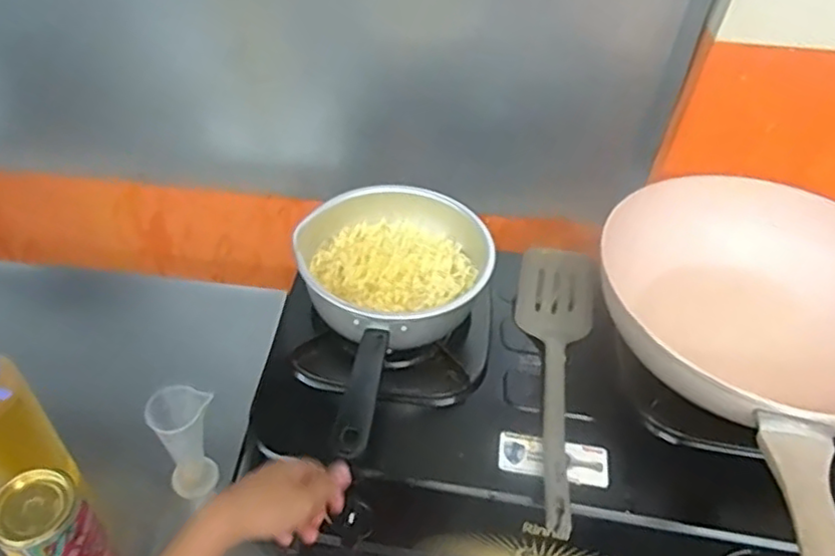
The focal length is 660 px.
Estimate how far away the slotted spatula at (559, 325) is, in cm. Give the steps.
Edge pixels: (581, 253), (552, 537)
Real size ≈ 28.3 cm
Size in pixels = √((581 − 552)² + (537 − 253)²) = 285 px
Distance = focal length × real size / size in pixels = 660 × 28.3 / 285 = 65.5 cm
